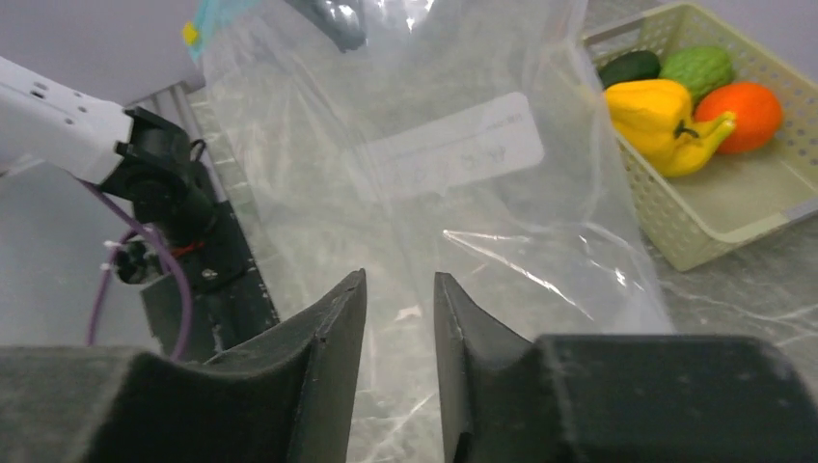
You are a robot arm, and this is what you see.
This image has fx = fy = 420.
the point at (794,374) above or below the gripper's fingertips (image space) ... below
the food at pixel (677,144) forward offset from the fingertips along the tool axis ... 26 centimetres
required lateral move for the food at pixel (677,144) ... right
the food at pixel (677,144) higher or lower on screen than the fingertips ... higher
